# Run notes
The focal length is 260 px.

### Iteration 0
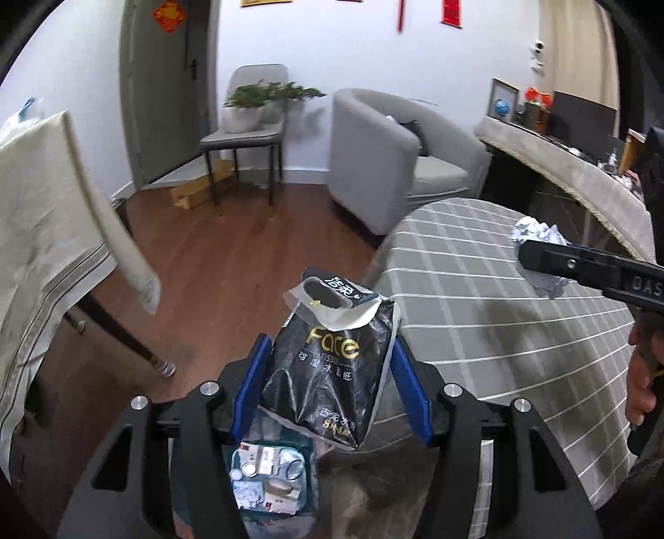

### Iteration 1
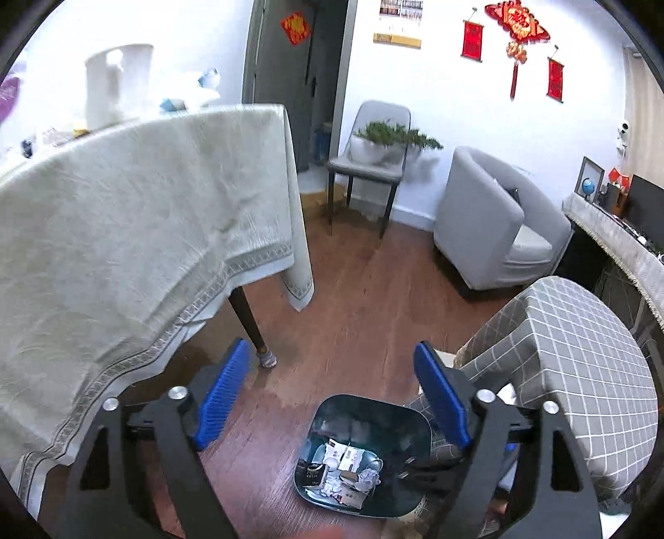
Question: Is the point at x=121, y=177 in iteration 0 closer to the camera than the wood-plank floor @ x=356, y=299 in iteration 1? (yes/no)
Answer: no

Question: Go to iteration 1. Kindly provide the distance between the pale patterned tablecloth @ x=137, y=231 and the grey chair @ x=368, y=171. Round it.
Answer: approximately 123 centimetres

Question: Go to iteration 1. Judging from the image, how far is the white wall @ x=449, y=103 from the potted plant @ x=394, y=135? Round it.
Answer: approximately 55 centimetres

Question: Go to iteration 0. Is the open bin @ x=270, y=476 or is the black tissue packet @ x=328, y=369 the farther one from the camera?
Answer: the open bin

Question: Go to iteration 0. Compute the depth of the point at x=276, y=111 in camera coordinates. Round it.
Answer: approximately 121 centimetres

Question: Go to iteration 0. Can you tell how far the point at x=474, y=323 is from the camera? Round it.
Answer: approximately 19 centimetres

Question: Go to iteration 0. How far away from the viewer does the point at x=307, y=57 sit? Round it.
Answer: approximately 108 centimetres

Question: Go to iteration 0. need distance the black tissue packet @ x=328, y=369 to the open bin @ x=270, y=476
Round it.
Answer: approximately 57 centimetres

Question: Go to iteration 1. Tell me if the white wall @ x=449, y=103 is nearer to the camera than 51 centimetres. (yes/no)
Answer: no

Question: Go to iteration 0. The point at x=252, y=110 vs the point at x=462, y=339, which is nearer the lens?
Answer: the point at x=462, y=339

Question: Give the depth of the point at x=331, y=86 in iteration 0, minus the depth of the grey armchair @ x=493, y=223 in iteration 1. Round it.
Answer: 32 centimetres

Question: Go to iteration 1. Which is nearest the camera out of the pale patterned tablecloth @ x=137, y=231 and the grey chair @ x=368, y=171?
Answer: the pale patterned tablecloth

